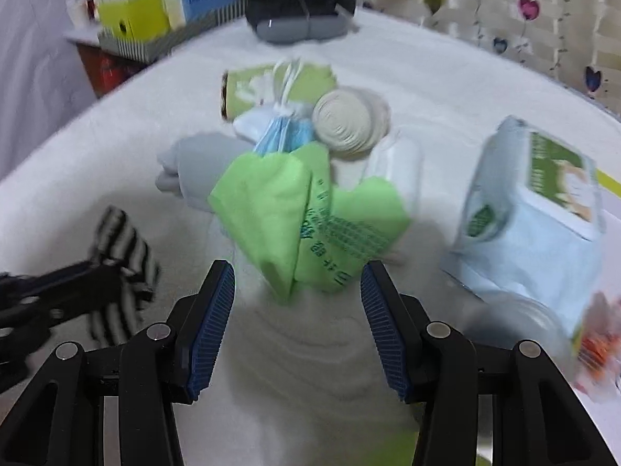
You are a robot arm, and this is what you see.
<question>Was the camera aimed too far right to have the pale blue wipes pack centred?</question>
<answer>No.</answer>
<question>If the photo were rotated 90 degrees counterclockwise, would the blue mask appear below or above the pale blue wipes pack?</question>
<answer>Below.</answer>
